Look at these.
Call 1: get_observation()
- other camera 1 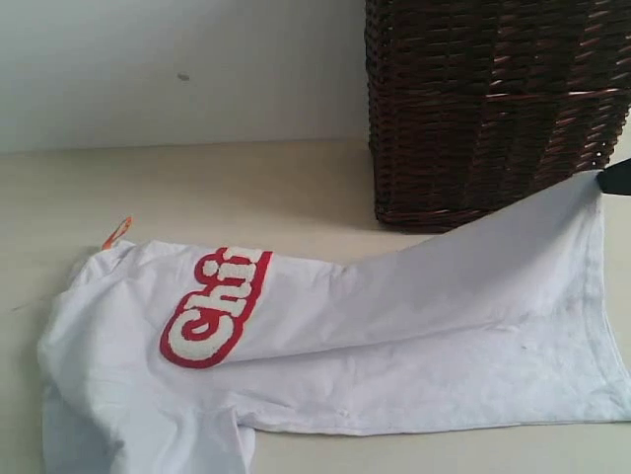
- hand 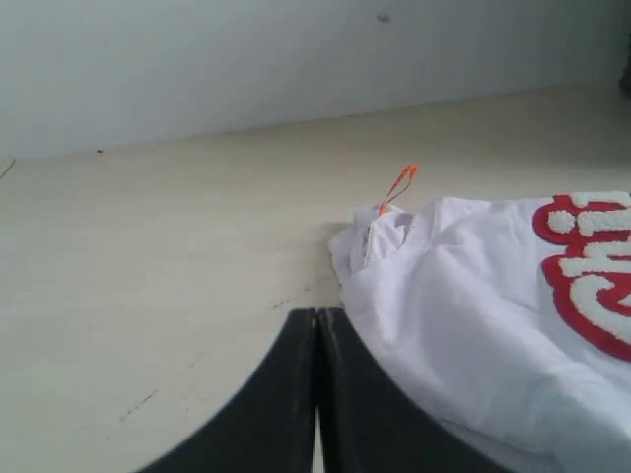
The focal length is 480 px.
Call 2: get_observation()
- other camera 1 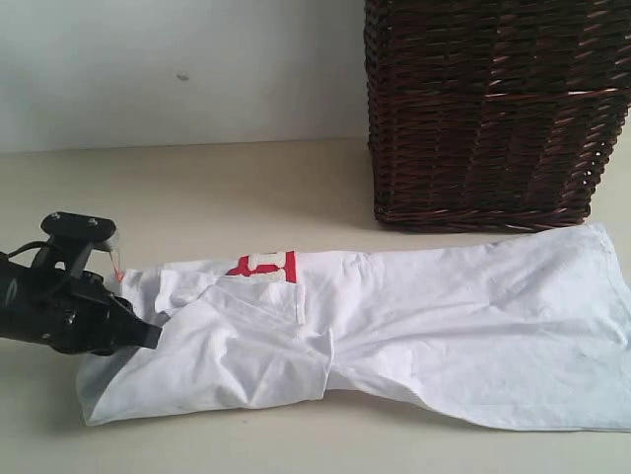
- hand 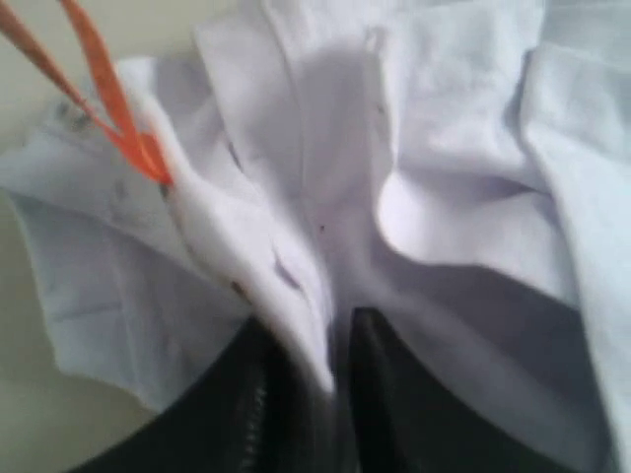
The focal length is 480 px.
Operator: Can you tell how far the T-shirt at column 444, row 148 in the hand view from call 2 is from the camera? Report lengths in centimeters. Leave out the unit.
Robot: 12.5
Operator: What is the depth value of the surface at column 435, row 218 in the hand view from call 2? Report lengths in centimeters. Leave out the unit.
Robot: 12.7
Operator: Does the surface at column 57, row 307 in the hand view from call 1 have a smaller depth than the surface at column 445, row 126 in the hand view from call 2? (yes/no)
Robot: no
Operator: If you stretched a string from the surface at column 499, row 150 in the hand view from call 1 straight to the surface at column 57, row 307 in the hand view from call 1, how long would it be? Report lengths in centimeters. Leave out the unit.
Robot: 46.9
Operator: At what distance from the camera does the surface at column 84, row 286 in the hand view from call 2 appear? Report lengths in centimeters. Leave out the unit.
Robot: 13.1
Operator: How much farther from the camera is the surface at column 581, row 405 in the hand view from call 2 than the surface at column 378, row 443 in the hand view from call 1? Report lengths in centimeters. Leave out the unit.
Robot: 4.9
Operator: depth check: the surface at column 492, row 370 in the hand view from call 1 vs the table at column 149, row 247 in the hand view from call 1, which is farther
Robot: table at column 149, row 247 in the hand view from call 1
